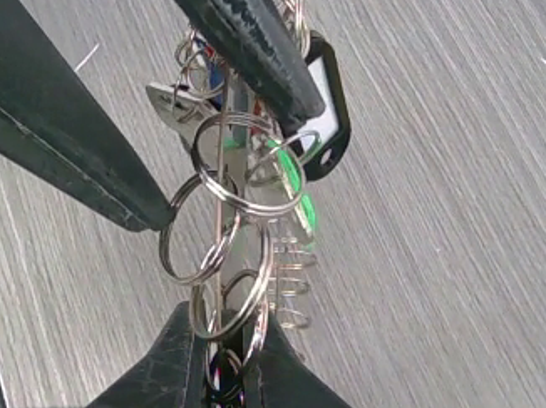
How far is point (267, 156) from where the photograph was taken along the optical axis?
0.439ft

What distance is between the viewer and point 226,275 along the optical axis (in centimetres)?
12.2

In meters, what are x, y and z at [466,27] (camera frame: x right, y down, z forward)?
(0.122, -0.111, 0.427)

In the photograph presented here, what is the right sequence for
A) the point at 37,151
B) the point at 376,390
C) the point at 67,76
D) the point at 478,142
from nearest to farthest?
the point at 37,151 → the point at 67,76 → the point at 376,390 → the point at 478,142

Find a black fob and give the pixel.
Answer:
(340, 111)

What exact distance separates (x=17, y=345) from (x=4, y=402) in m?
0.031

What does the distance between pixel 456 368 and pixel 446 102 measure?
0.160 m

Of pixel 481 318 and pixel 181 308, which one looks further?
pixel 481 318

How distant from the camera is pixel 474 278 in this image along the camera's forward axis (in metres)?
0.368

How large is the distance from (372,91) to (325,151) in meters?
0.261

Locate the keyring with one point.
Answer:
[240,301]

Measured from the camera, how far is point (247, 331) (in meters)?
0.117

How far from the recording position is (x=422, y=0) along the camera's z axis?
43.3cm

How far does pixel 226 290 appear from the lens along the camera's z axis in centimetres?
11.8

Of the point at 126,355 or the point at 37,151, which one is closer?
the point at 37,151

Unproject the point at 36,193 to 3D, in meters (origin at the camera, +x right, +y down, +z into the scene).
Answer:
(-0.138, -0.006, 0.377)

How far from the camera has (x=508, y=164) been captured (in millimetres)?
394

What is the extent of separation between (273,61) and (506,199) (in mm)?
314

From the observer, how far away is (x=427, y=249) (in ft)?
1.224
